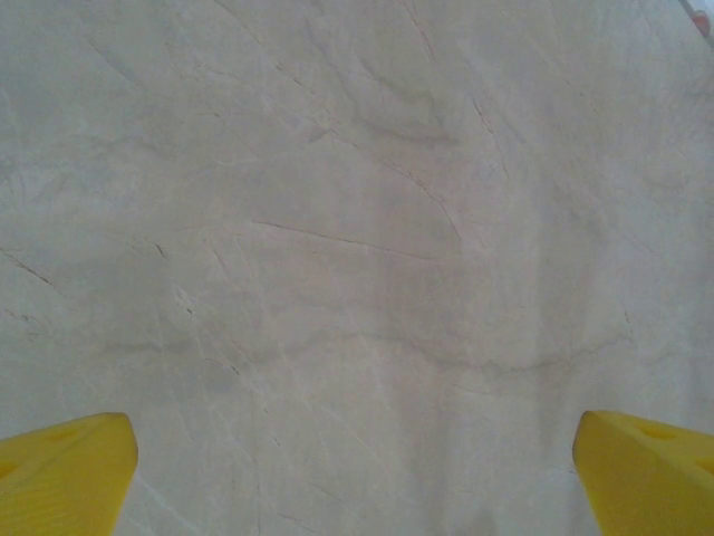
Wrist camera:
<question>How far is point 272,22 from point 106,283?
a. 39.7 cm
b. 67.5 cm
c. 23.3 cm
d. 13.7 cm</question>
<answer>d</answer>
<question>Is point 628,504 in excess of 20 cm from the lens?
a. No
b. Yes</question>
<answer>a</answer>
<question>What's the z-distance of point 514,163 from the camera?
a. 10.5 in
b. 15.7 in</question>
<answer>a</answer>
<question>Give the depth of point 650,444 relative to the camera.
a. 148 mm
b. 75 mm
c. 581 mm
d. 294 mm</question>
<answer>b</answer>
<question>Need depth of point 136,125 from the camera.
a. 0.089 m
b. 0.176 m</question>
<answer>b</answer>
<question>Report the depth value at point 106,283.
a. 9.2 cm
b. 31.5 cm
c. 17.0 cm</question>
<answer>c</answer>
